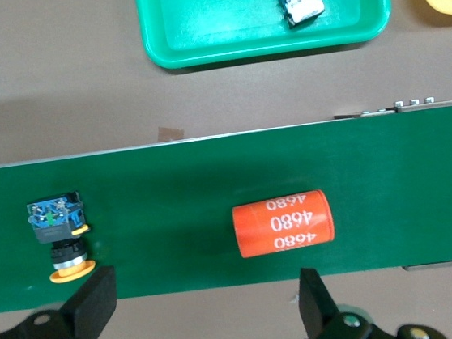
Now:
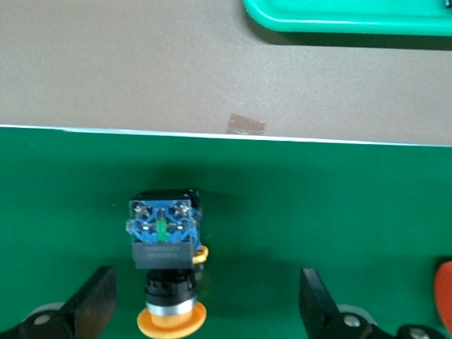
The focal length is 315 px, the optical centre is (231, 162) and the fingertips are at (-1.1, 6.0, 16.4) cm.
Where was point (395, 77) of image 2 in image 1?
[267, 82]
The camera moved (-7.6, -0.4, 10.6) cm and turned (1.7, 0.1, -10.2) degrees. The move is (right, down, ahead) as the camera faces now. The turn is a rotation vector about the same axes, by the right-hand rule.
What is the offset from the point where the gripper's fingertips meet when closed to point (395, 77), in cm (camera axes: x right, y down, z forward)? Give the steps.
In image 1: (267, 82)
Lens distortion: small
Corrected for the turn = (267, 82) rotated by (-1.7, -0.1, 10.2) degrees = (279, 99)
Parallax in x = 279 - 395 = -116 px
Pixels from centre = 279 - 231 = 48 px
Depth = (focal length * move right - pixels from centre * move ahead) / parallax = (315 * (-7.6) - 48 * 10.6) / (-116) = (-2394 - 508.8) / (-116) = -2902.8 / (-116) = 25.0 cm
Right of the camera ~ 13.2 cm
Down from the camera ~ -6.8 cm
Offset = (right, down, depth) - fingertips = (13.2, -6.8, 25.0) - (-1.1, 6.0, 16.4) = (14.3, -12.8, 8.6) cm
Between the fingers? no
